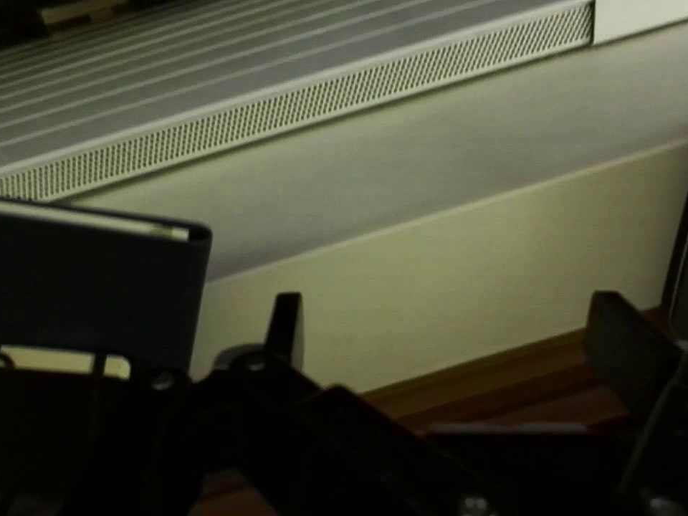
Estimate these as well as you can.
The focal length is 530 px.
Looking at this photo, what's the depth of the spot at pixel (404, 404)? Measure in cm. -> Roughly 40.5 centimeters.
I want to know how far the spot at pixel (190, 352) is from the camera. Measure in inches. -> About 12.2 inches from the camera.
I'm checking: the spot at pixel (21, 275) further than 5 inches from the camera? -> Yes
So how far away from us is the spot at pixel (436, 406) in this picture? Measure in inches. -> Around 15.7 inches.
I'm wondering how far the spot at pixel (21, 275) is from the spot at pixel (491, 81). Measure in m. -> Roughly 0.402 meters.
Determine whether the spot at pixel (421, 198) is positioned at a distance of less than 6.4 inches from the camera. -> No
